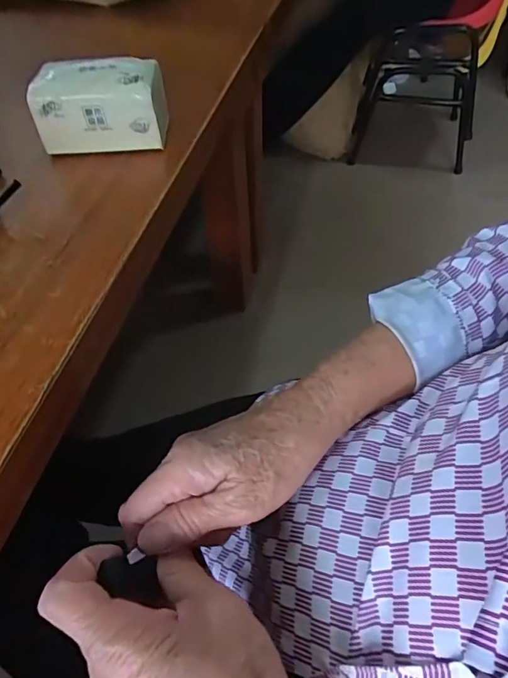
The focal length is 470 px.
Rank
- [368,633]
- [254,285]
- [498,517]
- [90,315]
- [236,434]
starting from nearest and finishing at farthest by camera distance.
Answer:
[498,517]
[368,633]
[236,434]
[90,315]
[254,285]

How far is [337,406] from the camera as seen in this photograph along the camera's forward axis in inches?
10.24

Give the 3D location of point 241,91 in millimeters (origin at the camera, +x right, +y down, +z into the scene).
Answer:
(-23, -443, 838)

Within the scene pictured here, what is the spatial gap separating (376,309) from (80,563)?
0.721 feet

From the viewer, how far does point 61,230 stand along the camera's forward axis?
451 millimetres

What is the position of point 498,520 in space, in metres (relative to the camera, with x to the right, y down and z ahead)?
(0.099, 0.074, 0.190)

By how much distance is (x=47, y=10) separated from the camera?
86.6cm

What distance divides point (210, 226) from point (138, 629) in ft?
3.19

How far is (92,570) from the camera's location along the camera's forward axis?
0.22 m

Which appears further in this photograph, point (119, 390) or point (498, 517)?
point (119, 390)

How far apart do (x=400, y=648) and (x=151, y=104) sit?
50.8 centimetres

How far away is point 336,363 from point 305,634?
5.53 inches

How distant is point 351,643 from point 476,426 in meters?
0.12

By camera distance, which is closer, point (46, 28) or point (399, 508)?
point (399, 508)

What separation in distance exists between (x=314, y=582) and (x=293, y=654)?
0.04 metres

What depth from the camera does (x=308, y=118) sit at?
1.54 m

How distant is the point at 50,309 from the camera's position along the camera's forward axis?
38.8 cm

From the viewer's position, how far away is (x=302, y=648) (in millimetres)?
231

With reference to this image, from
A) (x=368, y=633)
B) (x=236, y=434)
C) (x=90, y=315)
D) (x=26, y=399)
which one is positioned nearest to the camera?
(x=368, y=633)

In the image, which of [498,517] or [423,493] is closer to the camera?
[498,517]

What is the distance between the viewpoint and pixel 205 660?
0.623 feet

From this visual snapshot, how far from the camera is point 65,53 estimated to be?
2.978 feet

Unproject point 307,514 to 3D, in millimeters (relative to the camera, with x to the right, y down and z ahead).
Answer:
(30, 98, 261)
